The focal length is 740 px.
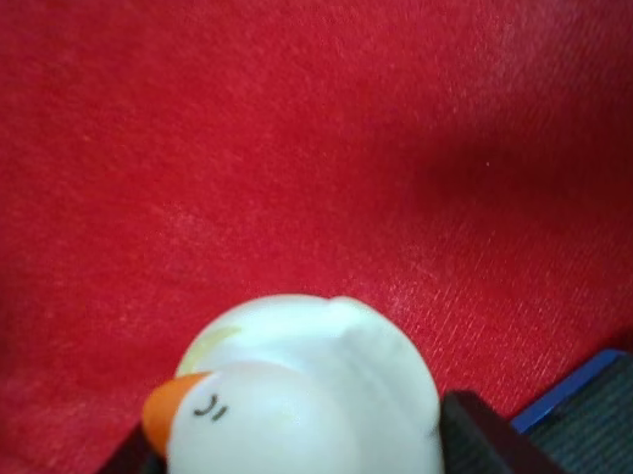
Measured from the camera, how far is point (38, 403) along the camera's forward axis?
25.4 centimetres

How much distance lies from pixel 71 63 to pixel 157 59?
29 millimetres

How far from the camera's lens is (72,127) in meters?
0.253

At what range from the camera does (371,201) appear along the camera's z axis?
25.6 cm

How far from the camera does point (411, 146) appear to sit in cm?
25.6

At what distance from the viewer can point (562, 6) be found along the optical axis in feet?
0.842

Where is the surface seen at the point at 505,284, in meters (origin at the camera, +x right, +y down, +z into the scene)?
(0.066, 0.017, 0.258)

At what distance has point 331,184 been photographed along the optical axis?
255 mm

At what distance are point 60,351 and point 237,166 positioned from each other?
8.7 centimetres

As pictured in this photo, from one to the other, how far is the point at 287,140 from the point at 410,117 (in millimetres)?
43

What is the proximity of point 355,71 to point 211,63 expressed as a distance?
0.162 ft

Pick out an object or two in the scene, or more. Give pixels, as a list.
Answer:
- duck [296,416]

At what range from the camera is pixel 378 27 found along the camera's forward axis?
25.6cm

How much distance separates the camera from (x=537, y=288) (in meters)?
0.259

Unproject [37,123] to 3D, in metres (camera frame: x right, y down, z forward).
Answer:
(-0.094, -0.038, 0.253)
